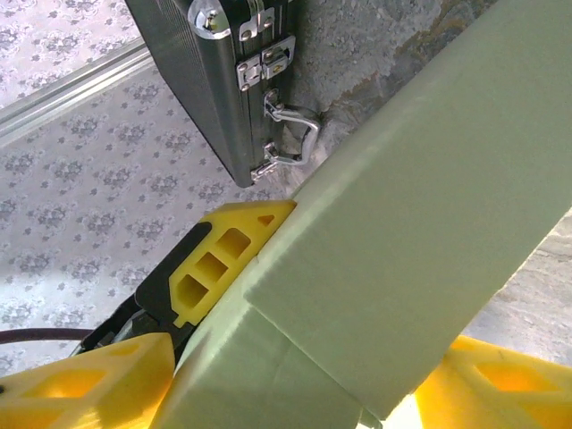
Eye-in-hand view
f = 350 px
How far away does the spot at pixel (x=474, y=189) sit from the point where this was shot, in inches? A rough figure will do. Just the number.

3

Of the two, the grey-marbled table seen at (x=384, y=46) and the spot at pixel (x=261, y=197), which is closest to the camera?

grey-marbled table seen at (x=384, y=46)

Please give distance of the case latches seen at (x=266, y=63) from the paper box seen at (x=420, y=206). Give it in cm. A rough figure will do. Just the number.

17

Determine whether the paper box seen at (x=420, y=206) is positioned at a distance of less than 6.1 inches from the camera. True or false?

True.

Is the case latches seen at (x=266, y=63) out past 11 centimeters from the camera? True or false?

True.

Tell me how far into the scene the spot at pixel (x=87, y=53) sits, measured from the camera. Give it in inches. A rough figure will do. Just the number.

24

